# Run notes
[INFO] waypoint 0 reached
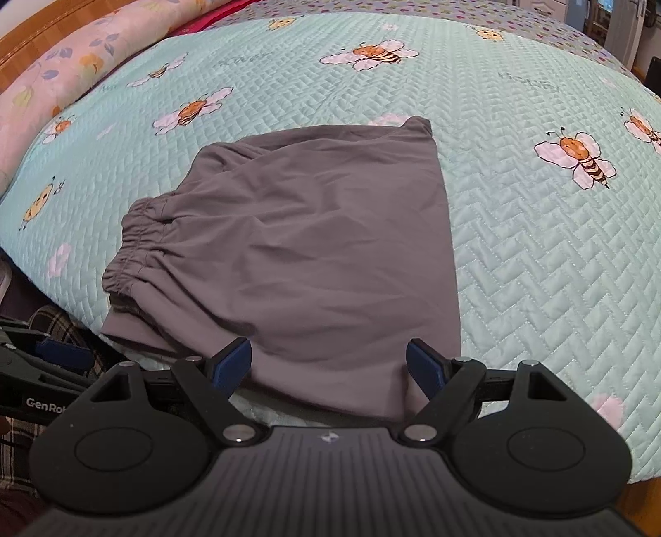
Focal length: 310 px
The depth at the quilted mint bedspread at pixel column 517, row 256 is 212 mm.
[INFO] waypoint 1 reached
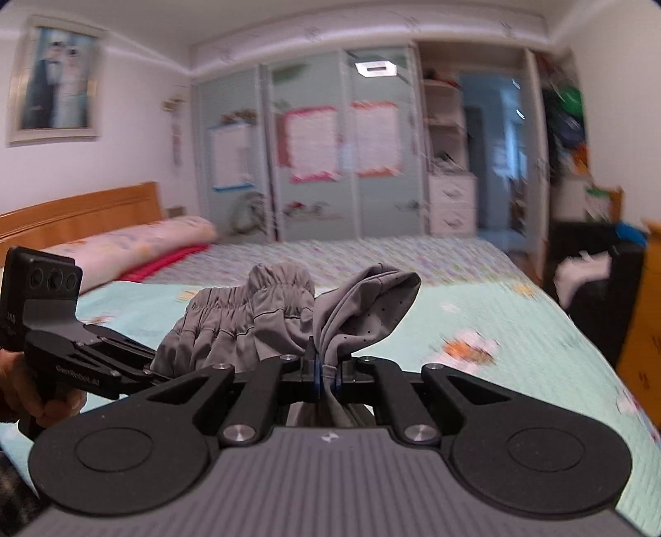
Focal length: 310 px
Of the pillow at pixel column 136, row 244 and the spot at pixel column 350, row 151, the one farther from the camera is the spot at pixel column 350, row 151.
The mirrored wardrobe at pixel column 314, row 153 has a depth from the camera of 2511 mm.
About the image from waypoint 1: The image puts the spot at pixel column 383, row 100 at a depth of 2276 mm.
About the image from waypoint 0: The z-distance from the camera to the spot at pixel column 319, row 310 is 183 mm.
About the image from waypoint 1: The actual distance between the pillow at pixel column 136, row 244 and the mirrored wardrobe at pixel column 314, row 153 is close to 1667 mm.
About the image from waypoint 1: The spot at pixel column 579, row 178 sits 1841 mm from the camera.
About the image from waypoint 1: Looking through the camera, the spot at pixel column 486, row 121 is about 2704 mm away.
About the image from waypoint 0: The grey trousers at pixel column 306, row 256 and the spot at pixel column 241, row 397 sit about 102 mm from each other.
